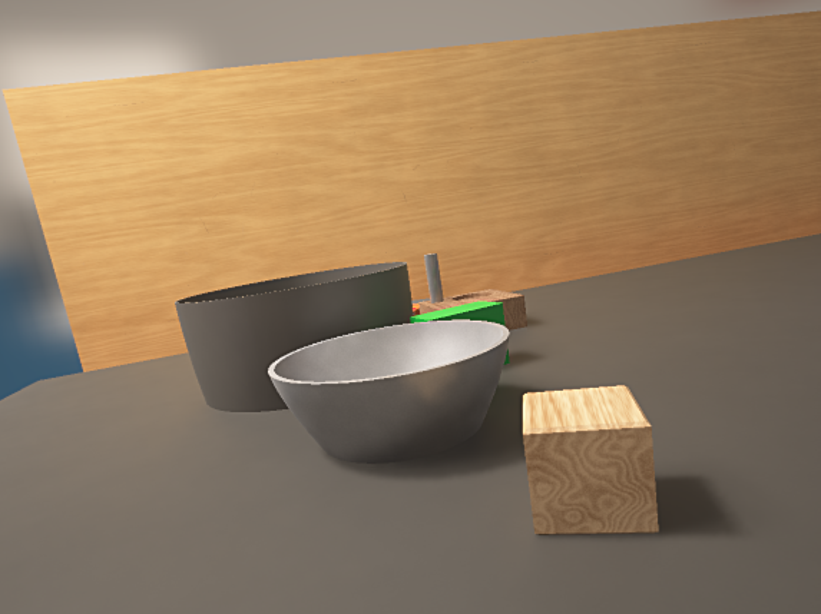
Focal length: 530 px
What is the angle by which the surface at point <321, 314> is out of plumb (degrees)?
1
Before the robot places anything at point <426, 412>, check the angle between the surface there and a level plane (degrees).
67
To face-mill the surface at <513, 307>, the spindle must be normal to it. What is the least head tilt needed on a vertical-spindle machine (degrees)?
90
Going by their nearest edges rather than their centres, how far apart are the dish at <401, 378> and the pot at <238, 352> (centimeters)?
1.8
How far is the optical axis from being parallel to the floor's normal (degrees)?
82
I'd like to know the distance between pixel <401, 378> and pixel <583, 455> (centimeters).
8.6
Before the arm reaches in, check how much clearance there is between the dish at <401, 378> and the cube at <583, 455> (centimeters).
3.7
